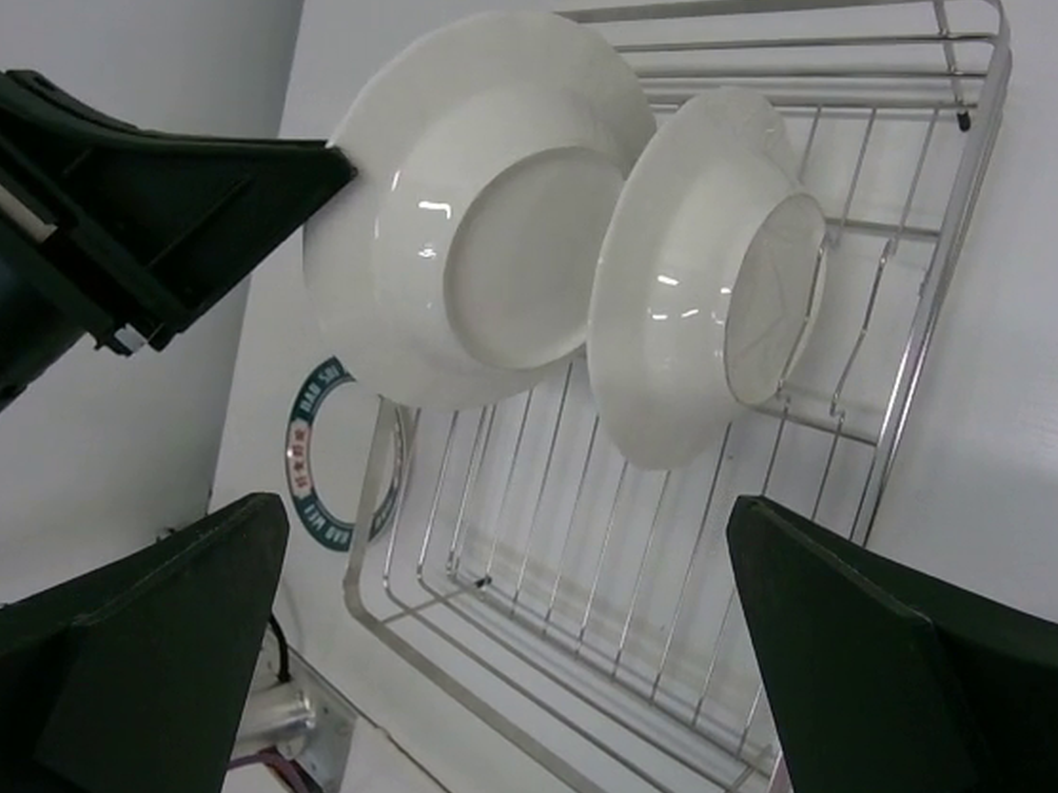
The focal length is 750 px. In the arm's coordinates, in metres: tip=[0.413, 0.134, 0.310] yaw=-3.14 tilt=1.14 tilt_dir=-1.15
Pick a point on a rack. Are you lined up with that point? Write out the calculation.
Rack: pixel (807, 0)
Going straight down, the gripper lands at: (912, 499)
Error right in the picture ~ -0.007 m
Error up in the picture ~ 0.233 m
Picture right, in the arm's axes = (cos(yaw), sin(yaw)) = (cos(-3.14), sin(-3.14)) = (-1.000, -0.002)
Picture up, in the arm's axes = (-sin(yaw), cos(yaw)) = (0.002, -1.000)
Move = error right * picture right + error up * picture up = -0.007 * (-1.000, -0.002) + 0.233 * (0.002, -1.000) = (0.007, -0.233) m
Target = tip + move = (0.413, 0.134) + (0.007, -0.233) = (0.420, -0.099) m
Length of the move = sqrt(0.007**2 + (-0.233)**2) = 0.233 m
Lined up (within 0.02 m)? 0.233 >= 0.02, so no
